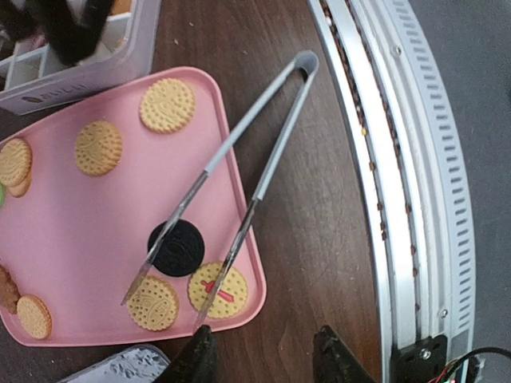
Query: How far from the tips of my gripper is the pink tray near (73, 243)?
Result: Around 20.6 centimeters.
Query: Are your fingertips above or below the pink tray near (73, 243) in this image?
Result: Below.
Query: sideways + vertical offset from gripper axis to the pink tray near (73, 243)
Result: Left: 17.5 centimeters, down: 3.3 centimeters.
